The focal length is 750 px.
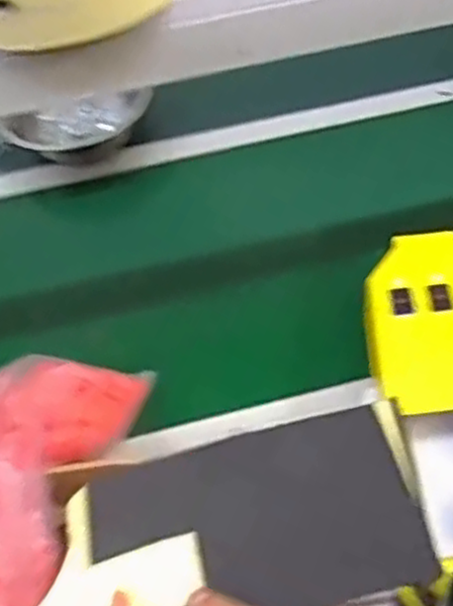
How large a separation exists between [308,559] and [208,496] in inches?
3.69

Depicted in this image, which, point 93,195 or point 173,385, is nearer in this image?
point 173,385

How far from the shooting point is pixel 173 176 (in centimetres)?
109.4

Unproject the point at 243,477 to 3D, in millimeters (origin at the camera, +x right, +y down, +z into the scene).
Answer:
(16, 142, 634)

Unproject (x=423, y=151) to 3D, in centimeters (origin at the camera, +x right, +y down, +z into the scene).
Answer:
(29.2, -22.3, 106.9)

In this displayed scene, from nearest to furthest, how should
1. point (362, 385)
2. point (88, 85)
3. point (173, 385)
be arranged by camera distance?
point (88, 85) → point (362, 385) → point (173, 385)

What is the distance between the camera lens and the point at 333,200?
1132 millimetres

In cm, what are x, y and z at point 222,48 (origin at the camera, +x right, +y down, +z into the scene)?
(-0.3, -15.5, 44.7)

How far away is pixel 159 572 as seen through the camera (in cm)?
55.1

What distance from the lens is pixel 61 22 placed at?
15.71 inches

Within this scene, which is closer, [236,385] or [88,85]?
[88,85]

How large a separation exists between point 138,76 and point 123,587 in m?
0.34

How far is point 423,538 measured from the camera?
23.54 inches

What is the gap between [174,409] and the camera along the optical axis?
89.3 centimetres

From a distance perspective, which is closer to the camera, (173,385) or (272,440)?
(272,440)

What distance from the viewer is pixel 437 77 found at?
3.350ft

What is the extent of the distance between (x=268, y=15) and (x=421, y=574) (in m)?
0.43

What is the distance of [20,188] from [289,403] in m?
0.54

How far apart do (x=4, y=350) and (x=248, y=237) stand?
16.99 inches

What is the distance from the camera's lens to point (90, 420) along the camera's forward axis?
759 millimetres

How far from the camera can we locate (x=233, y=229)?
1160mm

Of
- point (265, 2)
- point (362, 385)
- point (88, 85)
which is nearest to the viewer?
point (265, 2)

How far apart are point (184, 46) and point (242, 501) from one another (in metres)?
0.37
